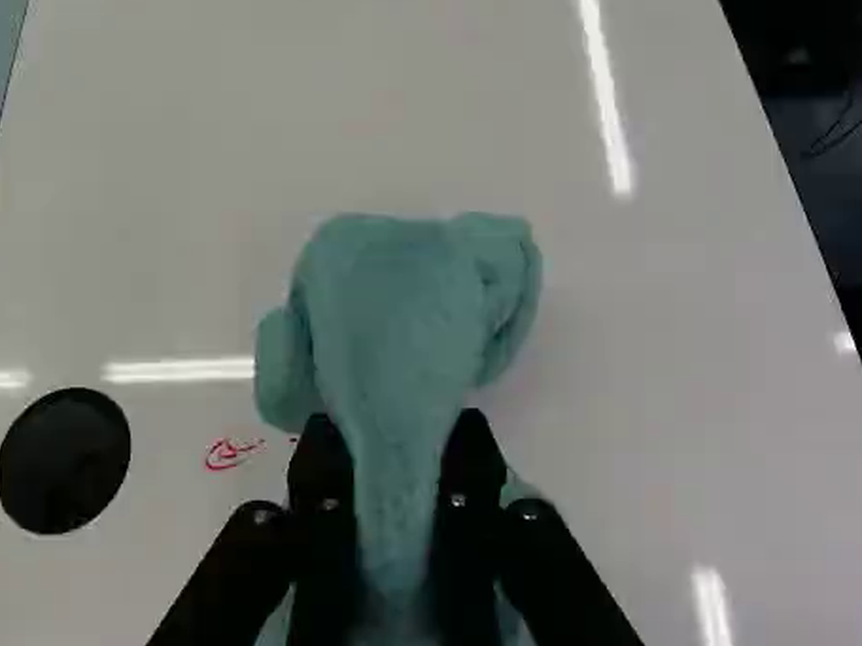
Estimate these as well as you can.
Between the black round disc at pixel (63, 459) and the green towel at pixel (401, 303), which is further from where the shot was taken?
Farther: the black round disc
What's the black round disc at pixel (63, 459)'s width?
About 0.093m, judging by the image.
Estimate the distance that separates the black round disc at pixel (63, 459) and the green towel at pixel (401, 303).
Just about 0.277m.
